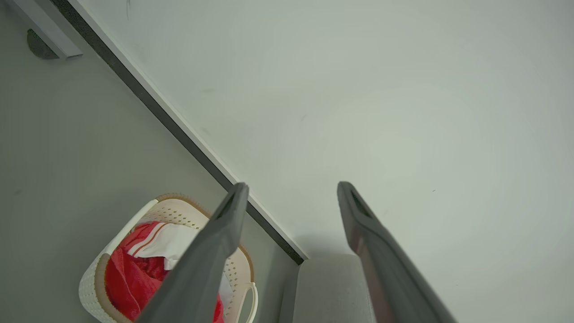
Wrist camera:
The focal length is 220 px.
<question>Depth-wise, the basket at (89, 278) or the spot at pixel (202, 195): which comes first?
a. the basket at (89, 278)
b. the spot at pixel (202, 195)</question>
<answer>a</answer>
<question>From where this photo was taken, how far away is the spot at pixel (90, 158)?
a. 45.8 centimetres
b. 210.0 centimetres
c. 98.1 centimetres
d. 21.4 centimetres</question>
<answer>a</answer>
<question>Tell me the distance between the camera and the spot at pixel (196, 42).
a. 29.7 centimetres
b. 53.1 centimetres</question>
<answer>b</answer>
